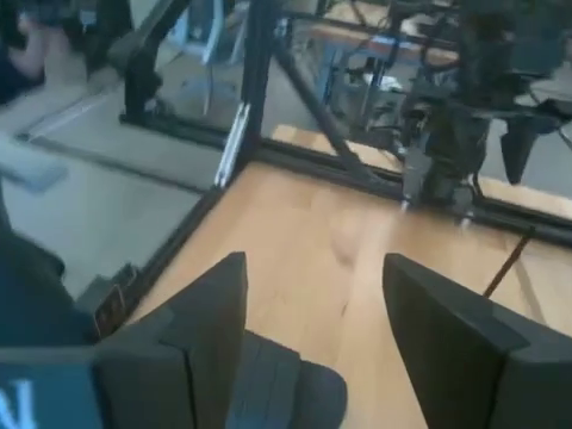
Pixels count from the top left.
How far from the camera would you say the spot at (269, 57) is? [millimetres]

630

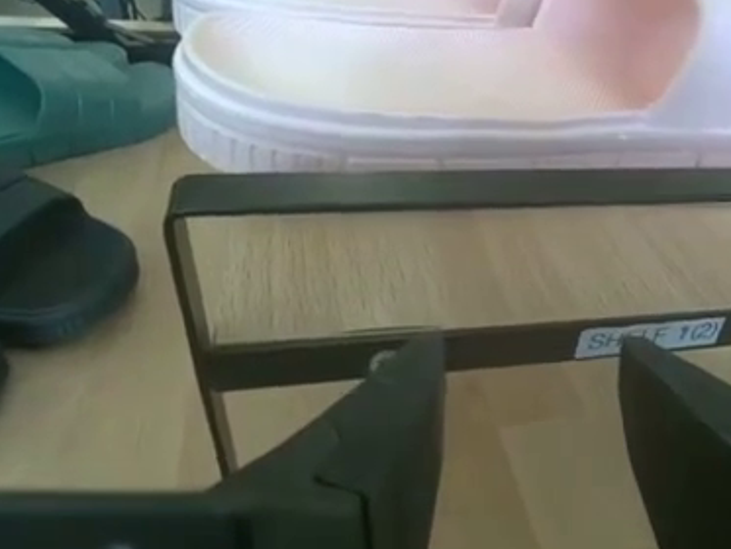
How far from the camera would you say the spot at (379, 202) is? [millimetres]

110

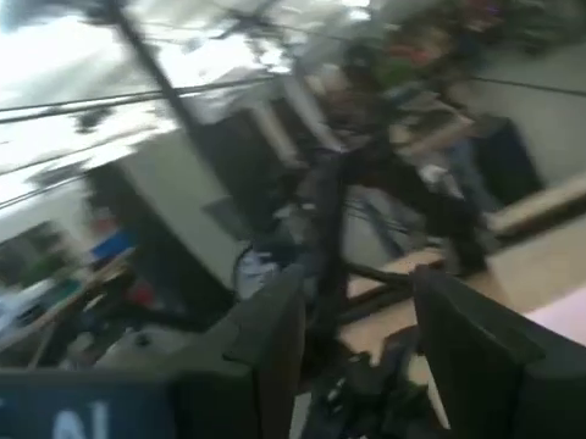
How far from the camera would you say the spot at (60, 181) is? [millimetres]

3301

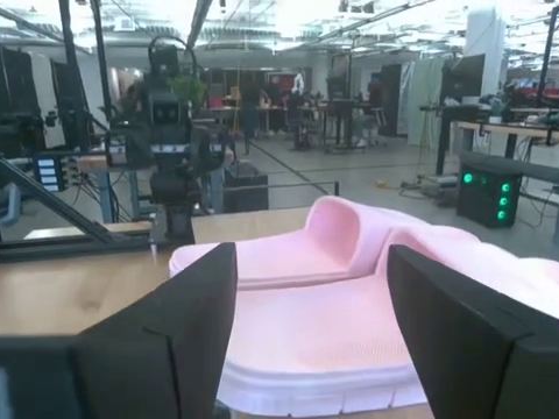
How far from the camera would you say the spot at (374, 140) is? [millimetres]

4697

